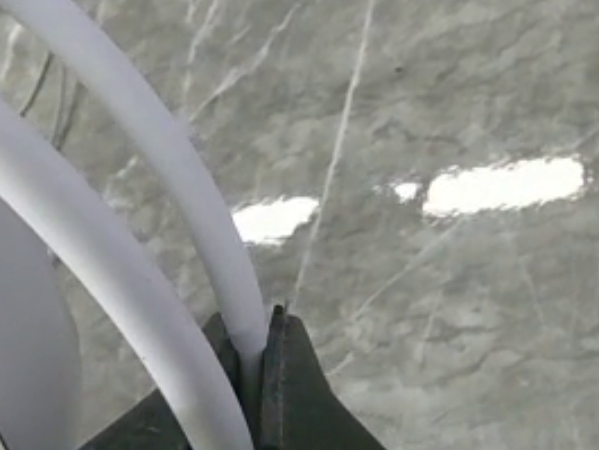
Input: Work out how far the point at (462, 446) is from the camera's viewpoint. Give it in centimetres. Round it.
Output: 42 centimetres.
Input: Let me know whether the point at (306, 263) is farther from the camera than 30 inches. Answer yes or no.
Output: No.
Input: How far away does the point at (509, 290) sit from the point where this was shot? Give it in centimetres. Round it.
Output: 41 centimetres.
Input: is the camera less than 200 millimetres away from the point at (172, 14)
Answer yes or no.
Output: No.
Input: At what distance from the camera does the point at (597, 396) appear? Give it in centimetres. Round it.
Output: 39 centimetres.
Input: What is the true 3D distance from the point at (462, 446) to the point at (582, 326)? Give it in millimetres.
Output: 80 millimetres.
